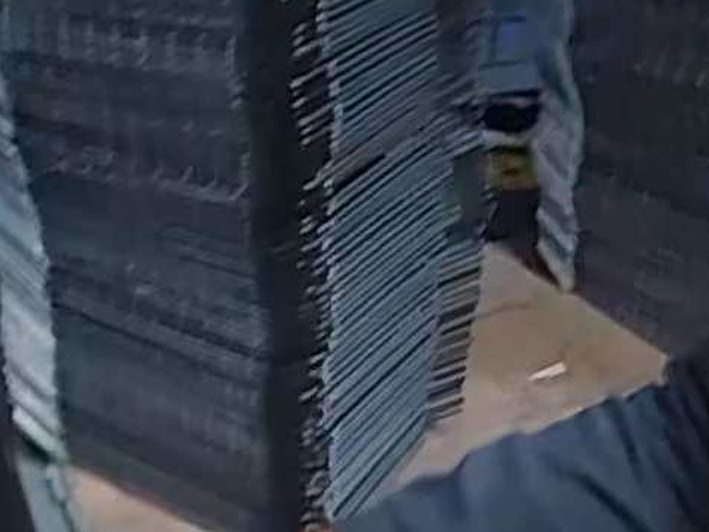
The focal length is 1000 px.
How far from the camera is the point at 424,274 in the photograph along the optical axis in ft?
2.428

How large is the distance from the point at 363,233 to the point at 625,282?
406mm

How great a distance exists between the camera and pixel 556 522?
445 millimetres

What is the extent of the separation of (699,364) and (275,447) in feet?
0.875

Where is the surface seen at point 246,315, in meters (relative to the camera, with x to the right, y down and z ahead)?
(-0.067, 0.031, 0.623)

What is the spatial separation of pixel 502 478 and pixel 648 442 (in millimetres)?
64

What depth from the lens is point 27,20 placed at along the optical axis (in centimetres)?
57.4

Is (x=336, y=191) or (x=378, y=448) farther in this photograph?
(x=378, y=448)

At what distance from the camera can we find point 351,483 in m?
0.714

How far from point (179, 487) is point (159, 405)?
6.5cm

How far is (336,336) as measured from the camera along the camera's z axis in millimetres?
648

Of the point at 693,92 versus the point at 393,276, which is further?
the point at 693,92

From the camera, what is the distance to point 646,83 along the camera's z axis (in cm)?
94.8

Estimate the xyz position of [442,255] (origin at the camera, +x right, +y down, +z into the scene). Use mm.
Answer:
(62, -7, 752)

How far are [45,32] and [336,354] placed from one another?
0.271 metres

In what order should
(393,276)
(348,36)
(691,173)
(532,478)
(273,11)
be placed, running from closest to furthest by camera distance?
1. (532,478)
2. (273,11)
3. (348,36)
4. (393,276)
5. (691,173)

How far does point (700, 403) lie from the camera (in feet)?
1.544

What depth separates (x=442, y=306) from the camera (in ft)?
2.526

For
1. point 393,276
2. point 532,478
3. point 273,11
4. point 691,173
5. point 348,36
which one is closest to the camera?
point 532,478

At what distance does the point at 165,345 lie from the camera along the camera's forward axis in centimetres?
66.0

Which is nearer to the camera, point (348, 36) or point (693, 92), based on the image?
point (348, 36)

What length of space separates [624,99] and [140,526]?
0.576 m

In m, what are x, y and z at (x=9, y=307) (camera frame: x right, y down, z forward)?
(-0.251, 0.031, 0.701)
